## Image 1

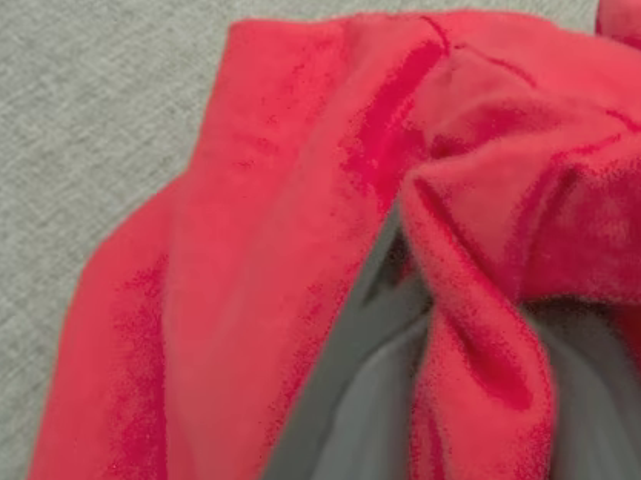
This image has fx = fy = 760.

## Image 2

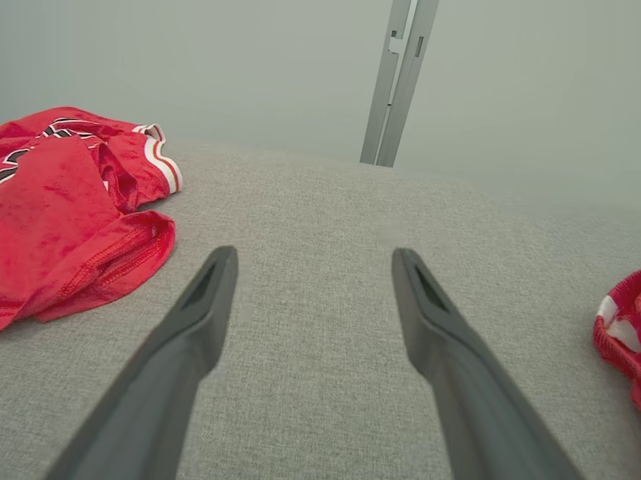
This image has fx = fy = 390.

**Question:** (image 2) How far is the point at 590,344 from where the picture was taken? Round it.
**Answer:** 27 centimetres

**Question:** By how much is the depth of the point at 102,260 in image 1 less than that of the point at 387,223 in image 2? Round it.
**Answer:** 21 centimetres

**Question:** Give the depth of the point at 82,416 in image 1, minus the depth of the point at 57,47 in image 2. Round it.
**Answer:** -59 centimetres

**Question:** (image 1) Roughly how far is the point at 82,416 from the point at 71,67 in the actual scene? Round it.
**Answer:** 8 centimetres

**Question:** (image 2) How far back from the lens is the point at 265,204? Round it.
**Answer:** 36 centimetres

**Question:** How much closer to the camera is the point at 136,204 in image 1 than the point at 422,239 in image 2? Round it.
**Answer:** 19 centimetres

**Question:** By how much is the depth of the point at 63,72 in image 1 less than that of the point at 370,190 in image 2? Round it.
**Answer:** 24 centimetres

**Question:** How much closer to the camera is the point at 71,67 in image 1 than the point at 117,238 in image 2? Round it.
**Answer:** 7 centimetres

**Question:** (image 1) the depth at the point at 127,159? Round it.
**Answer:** 16 centimetres

